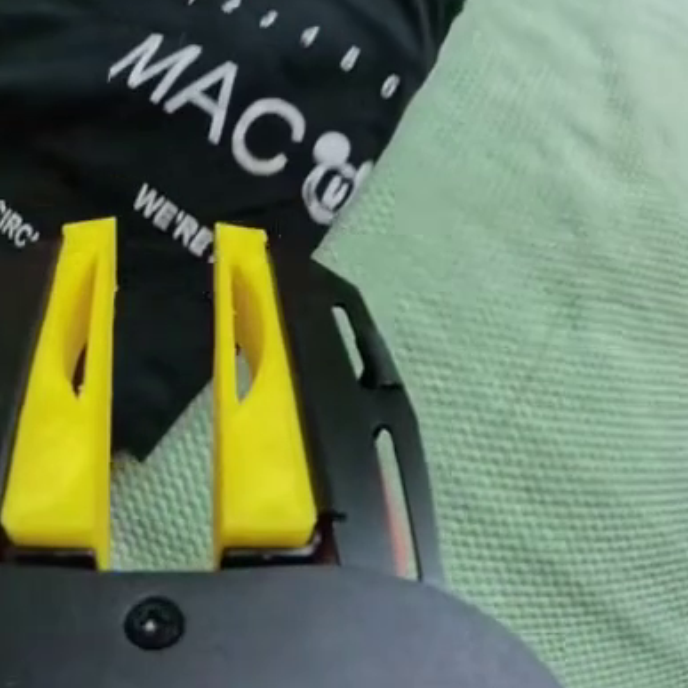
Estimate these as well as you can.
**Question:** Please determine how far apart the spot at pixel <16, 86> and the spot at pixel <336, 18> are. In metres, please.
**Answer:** 0.222 m.

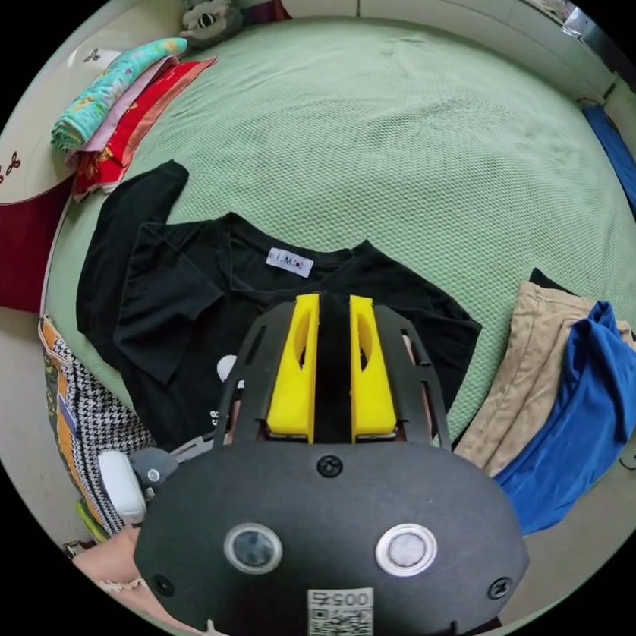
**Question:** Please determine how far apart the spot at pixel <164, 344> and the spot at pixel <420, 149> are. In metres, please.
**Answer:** 0.527 m.

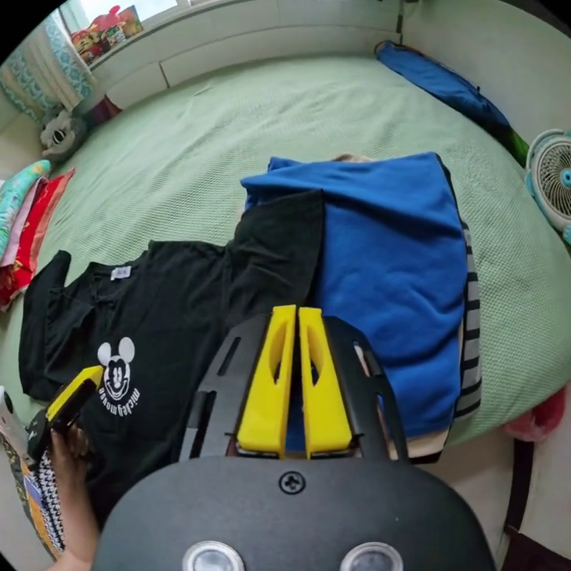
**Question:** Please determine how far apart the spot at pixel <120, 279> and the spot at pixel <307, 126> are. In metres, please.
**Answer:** 0.586 m.

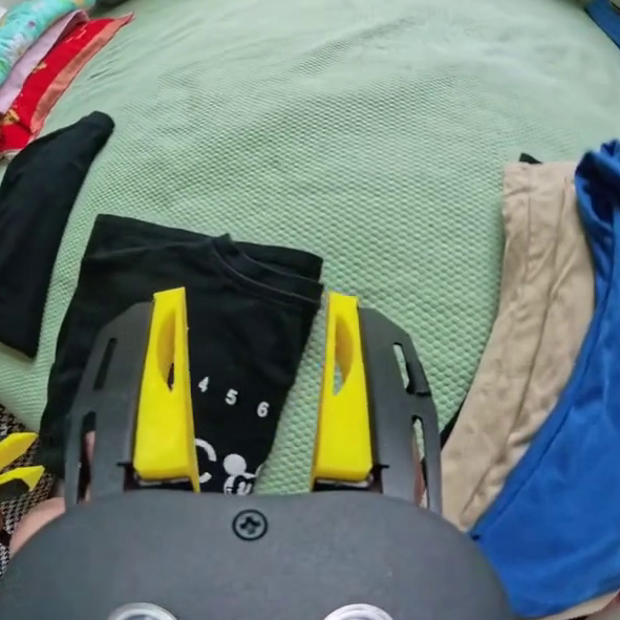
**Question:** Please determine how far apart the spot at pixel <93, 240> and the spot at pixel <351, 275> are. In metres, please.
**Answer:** 0.325 m.

